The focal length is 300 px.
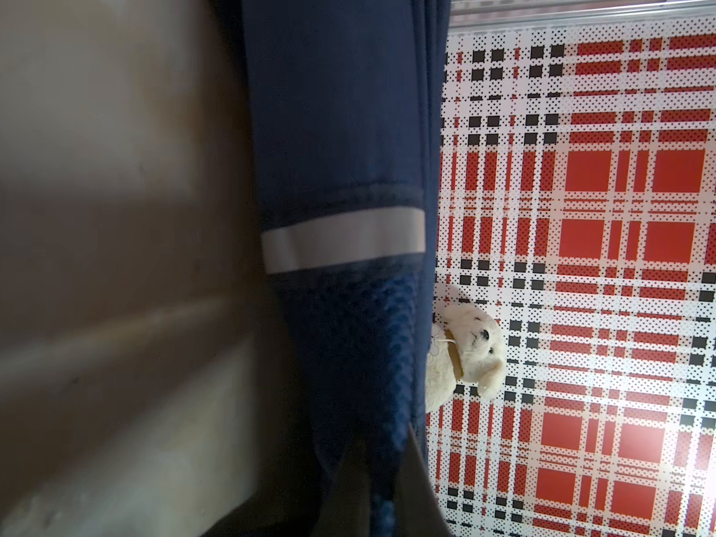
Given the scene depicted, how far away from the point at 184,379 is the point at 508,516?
808 millimetres

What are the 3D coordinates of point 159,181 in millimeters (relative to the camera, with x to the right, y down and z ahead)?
(-51, -21, 82)

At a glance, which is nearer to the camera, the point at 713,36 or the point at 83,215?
the point at 83,215

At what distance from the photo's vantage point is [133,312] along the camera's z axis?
0.259 ft

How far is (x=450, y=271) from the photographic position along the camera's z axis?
0.605 m

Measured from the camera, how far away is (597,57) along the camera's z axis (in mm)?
492

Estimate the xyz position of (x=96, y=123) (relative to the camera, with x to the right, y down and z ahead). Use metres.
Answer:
(-0.054, -0.028, 0.066)

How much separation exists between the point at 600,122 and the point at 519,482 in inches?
26.77

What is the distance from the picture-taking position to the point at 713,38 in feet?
1.471

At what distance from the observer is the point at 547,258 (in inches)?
21.70

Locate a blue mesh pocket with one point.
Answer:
(353, 348)

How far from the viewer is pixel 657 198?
492 millimetres

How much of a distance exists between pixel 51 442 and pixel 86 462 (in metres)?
0.010

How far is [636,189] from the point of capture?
0.499 meters

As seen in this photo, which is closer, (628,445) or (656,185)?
(656,185)

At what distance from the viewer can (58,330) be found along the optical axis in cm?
6.4

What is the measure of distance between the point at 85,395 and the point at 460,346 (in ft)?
1.699
